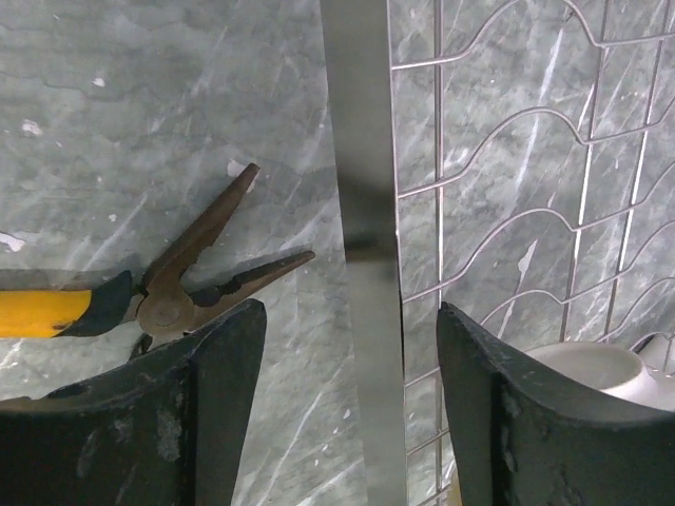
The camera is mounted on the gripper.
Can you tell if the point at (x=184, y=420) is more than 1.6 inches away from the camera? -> yes
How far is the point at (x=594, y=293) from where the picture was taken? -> 12.5 inches
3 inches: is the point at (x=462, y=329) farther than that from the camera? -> yes
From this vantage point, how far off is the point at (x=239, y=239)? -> 6.9 inches
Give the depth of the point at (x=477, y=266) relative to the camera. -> 9.7 inches
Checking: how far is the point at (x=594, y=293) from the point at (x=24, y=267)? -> 13.0 inches
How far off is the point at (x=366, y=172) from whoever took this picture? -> 7.6 inches
